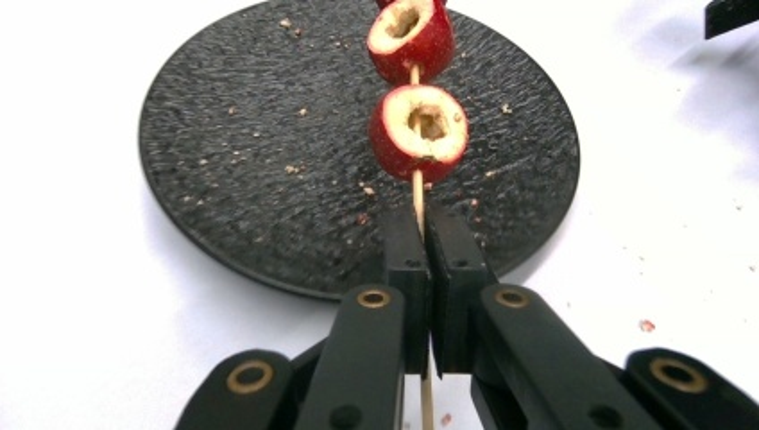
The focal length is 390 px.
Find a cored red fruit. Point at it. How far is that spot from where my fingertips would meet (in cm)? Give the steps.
Where the fingertips would meet: at (412, 241), depth ≈ 11.4 cm
Cored red fruit: at (425, 149), depth ≈ 9.4 cm
Ahead = object depth − fingertip depth = 9.4 − 11.4 = -2.0 cm
Right of the fingertips ≈ 0.1 cm
Down from the fingertips ≈ -2.3 cm
Total distance = √(ahead² + right² + down²) = √((-2.0)² + 0.1² + (-2.3)²) = 3.0 cm
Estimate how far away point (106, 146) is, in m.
0.190
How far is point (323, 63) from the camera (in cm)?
22.1
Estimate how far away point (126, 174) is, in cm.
18.2
